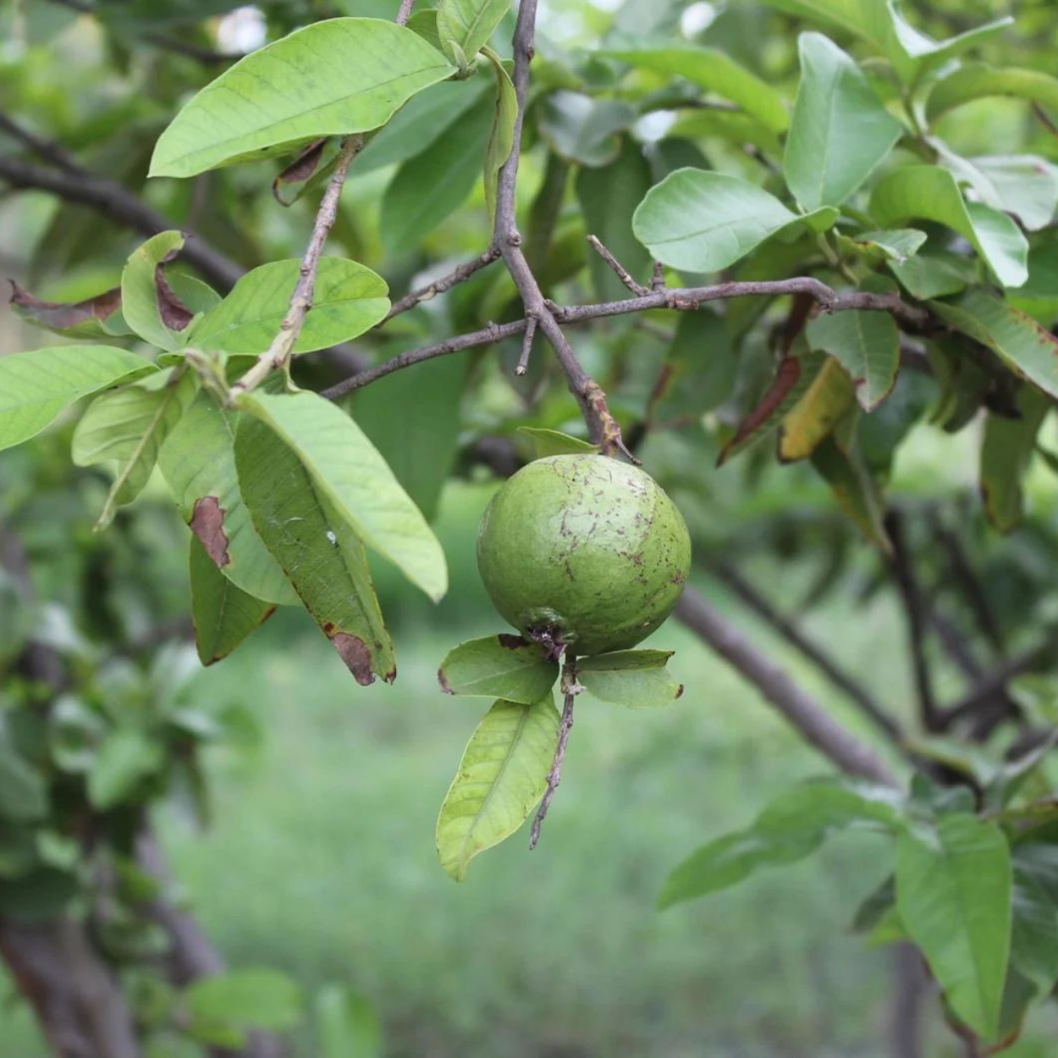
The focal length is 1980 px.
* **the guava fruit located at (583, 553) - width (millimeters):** 62
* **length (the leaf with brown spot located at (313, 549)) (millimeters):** 87
